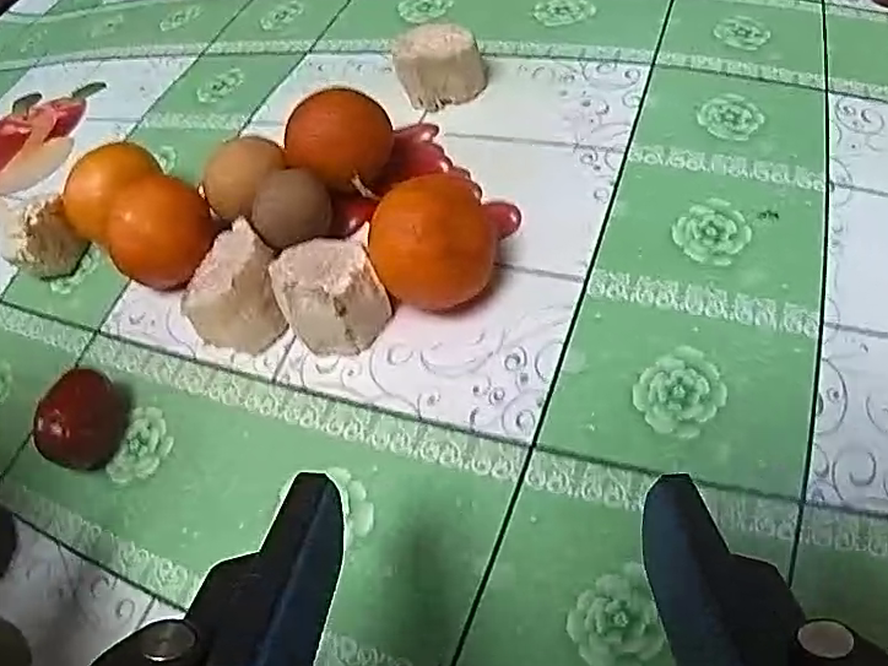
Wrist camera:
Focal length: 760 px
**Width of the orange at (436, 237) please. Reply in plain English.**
I'd say 0.029 m.

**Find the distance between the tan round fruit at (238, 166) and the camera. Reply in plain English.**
The camera is 0.208 m from the tan round fruit at (238, 166).

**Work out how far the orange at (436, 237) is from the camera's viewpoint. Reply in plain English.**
That's 0.174 m.

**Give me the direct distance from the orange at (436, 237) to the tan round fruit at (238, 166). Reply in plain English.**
Best guess: 0.072 m.

